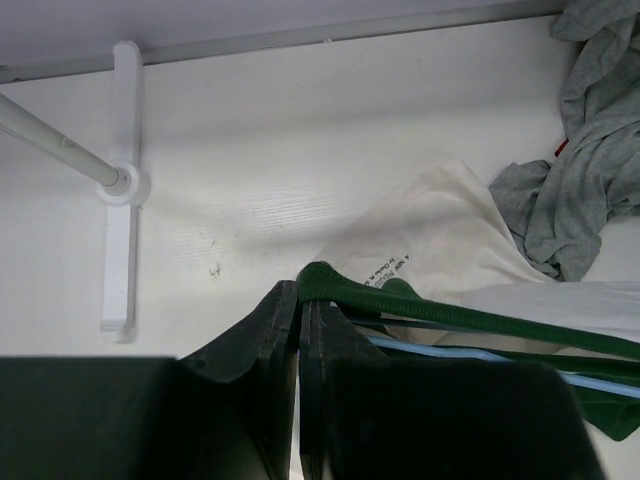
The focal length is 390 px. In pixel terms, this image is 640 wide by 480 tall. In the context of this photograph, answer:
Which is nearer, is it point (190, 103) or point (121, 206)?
point (121, 206)

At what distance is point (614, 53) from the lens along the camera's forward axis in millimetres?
424

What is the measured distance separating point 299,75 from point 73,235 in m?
0.356

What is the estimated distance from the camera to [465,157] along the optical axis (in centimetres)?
48.6

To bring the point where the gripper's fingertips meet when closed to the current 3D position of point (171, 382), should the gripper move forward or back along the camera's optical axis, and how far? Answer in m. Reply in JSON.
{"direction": "back", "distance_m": 0.109}

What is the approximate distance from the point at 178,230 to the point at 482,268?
374mm

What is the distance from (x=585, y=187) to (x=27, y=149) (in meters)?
0.691

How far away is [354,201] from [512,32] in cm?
30.9

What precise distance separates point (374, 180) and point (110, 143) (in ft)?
1.134

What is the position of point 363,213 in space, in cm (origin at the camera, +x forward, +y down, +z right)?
(48.1, -4.0, 5.8)

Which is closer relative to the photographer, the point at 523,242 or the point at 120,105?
the point at 523,242

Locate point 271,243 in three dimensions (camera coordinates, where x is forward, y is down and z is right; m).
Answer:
(0.481, -0.003, -0.054)

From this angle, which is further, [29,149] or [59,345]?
[29,149]

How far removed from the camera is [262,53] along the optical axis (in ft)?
1.702

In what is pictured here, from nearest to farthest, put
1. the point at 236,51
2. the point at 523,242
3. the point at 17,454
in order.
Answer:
1. the point at 17,454
2. the point at 523,242
3. the point at 236,51

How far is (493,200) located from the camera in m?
0.465

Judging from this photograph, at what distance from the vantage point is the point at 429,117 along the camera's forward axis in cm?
49.5

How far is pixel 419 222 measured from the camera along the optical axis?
0.476 meters

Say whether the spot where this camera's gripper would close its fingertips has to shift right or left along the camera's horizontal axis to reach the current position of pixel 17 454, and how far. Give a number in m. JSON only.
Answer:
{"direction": "left", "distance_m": 0.017}

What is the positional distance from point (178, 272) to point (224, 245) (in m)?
0.066

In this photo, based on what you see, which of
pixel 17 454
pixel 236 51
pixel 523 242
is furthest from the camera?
pixel 236 51

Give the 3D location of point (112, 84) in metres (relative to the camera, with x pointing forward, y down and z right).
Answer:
(0.519, -0.217, -0.273)

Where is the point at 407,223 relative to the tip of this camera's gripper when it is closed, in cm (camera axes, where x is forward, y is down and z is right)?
(32.7, -4.5, 11.7)

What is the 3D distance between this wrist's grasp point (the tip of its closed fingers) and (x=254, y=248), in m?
0.340

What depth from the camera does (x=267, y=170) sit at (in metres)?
0.495

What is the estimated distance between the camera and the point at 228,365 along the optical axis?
0.232 ft

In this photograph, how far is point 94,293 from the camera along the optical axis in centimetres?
48.1
